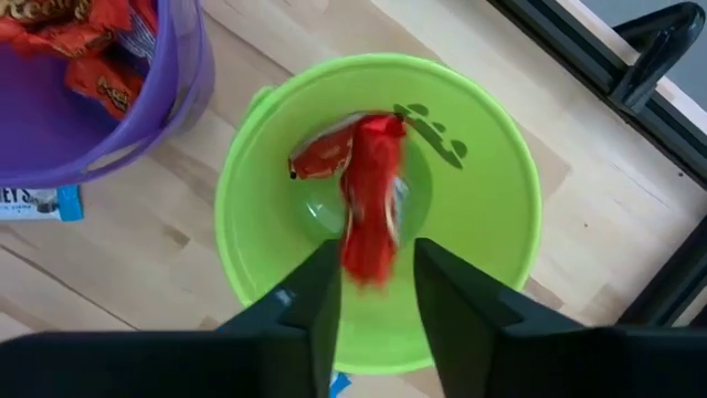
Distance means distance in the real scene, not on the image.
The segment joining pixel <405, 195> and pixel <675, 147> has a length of 205 millimeters.
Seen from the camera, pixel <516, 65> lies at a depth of 266 millimeters.
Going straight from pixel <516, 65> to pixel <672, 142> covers 128 millimeters.
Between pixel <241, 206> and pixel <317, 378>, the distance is 122 millimeters.
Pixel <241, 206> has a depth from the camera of 172 millimeters.
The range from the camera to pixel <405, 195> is 274 millimeters.
